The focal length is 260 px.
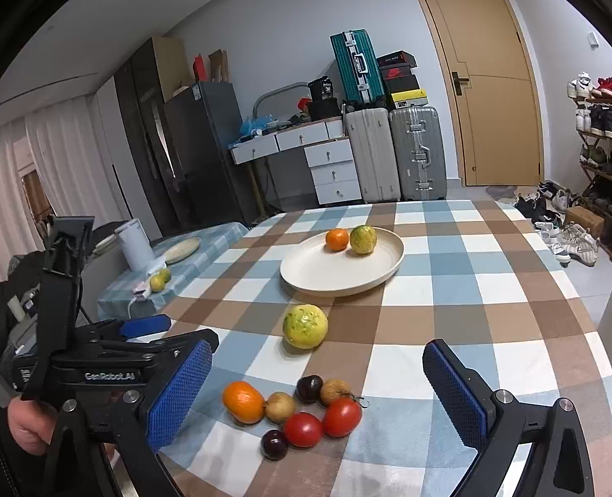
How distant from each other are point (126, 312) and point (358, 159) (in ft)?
5.693

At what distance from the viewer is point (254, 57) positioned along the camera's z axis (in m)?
2.032

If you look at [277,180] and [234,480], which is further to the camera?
[277,180]

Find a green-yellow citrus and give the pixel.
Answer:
(363,240)

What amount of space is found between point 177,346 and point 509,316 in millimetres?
329

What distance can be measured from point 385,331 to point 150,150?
10.056ft

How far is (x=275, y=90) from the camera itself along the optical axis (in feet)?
6.981

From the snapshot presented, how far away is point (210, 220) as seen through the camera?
2532mm

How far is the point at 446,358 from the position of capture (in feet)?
0.277

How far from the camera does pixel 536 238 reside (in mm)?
328

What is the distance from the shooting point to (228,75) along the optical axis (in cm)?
218.0

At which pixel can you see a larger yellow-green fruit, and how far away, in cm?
(305, 326), 25.5 cm

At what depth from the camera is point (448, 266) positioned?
34.0 cm

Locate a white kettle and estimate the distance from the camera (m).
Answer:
(134, 244), 1.020 m

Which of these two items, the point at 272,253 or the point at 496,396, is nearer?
the point at 496,396

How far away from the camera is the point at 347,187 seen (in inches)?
76.86

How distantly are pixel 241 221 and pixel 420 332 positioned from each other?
89.35 inches

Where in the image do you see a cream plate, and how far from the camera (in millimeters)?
(326, 281), 385 millimeters

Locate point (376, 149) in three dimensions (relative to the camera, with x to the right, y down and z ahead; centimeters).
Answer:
(50.4, -72.7, 172.7)

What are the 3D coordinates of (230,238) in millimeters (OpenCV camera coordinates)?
(-333, -45, 1099)

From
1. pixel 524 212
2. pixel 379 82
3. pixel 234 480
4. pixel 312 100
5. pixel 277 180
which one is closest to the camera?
pixel 234 480
